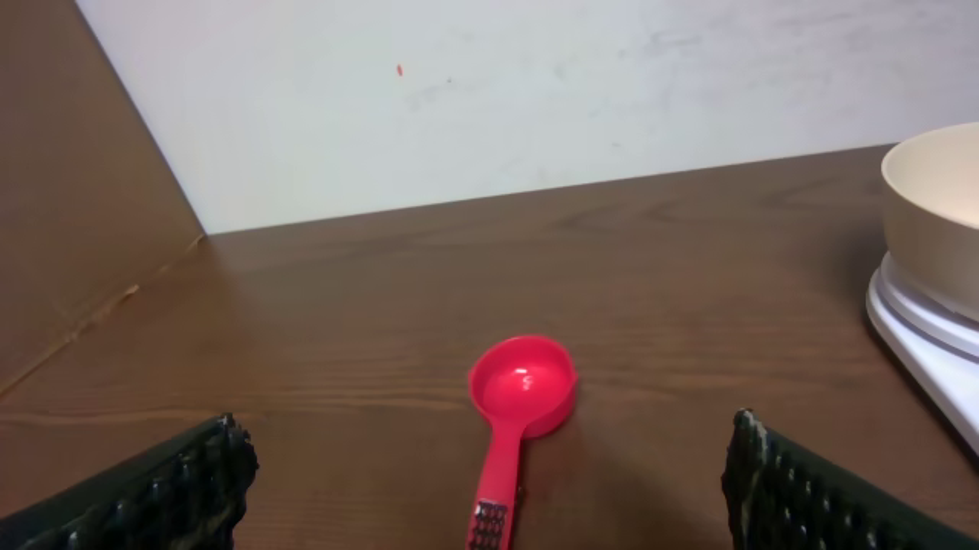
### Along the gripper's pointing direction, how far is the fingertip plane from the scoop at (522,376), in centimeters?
About 19.6 cm, forward only.

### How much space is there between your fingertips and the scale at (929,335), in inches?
It's 11.6 in.

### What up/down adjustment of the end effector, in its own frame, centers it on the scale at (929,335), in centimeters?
Shift 7.5 cm down.

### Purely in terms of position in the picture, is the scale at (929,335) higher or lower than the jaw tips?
In the picture, the scale at (929,335) appears higher than the jaw tips.

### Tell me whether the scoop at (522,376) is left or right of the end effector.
Right.

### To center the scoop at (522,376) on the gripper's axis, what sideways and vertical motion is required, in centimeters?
Shift 1.9 cm right and 13.2 cm down.

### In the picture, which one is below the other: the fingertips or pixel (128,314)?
The fingertips appear below pixel (128,314) in the picture.

